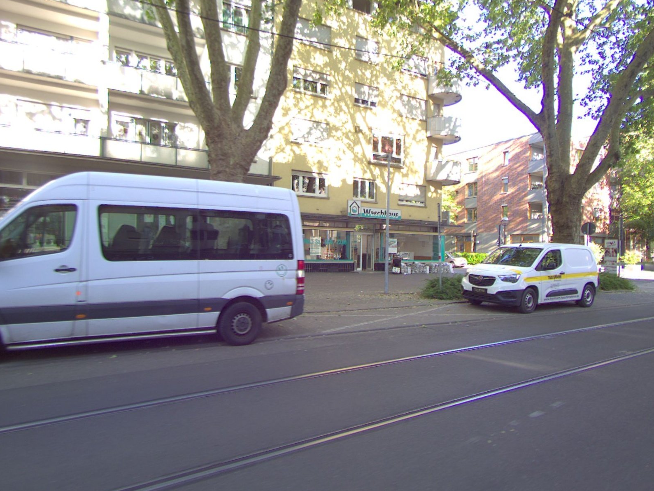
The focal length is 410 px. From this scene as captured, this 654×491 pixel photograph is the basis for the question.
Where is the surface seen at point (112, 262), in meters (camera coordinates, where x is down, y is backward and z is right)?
(0.23, -5.56, -3.03)

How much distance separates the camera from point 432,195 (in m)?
27.5

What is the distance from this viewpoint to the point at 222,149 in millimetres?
9507

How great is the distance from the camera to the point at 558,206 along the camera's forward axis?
15.9 meters

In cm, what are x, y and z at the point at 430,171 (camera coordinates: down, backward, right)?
(-460, -2682, 668)

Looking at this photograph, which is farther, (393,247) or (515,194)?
(515,194)

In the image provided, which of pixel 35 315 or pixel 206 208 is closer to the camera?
pixel 35 315

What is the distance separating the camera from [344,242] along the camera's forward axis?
24027 millimetres

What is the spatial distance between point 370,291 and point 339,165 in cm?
1196

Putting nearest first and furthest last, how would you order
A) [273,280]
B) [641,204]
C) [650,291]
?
[273,280], [650,291], [641,204]

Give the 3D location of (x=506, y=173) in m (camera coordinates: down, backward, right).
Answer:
(-7.85, -47.08, 20.27)

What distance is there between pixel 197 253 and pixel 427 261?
21.7m

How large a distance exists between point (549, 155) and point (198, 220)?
14386 mm

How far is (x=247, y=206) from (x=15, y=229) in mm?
3169

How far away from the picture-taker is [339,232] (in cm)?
2802

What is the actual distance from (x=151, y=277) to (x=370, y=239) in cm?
2043

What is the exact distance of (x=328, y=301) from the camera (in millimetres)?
10814

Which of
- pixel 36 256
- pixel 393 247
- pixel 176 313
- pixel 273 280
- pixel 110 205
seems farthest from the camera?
pixel 393 247

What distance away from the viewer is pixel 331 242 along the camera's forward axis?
27.8 m

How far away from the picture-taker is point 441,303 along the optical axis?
37.3ft

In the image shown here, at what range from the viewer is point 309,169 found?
2265 cm

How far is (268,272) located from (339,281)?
9.52 meters

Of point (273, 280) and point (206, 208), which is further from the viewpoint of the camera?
point (273, 280)
